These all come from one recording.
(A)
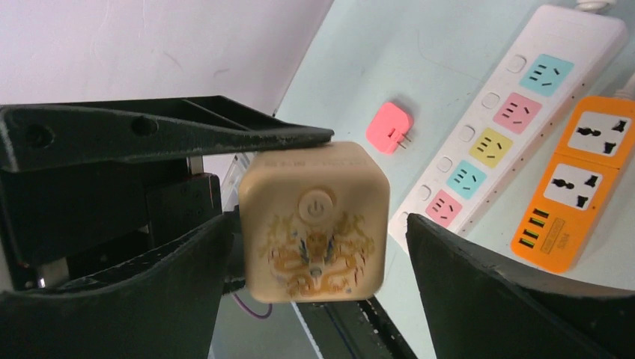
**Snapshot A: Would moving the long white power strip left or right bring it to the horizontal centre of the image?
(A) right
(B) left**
(B) left

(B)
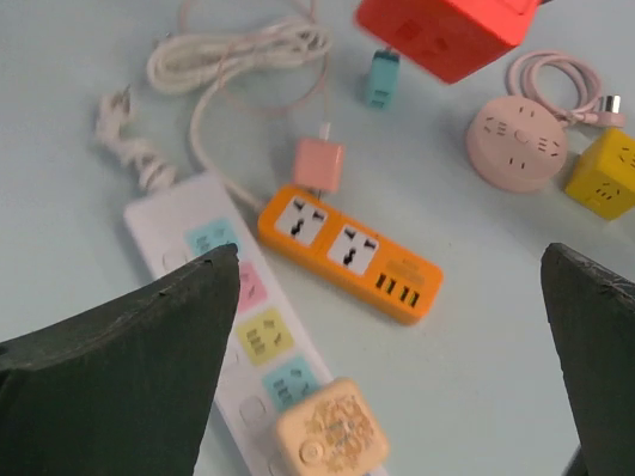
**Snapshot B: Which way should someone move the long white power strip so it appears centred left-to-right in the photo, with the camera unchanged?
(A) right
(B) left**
(A) right

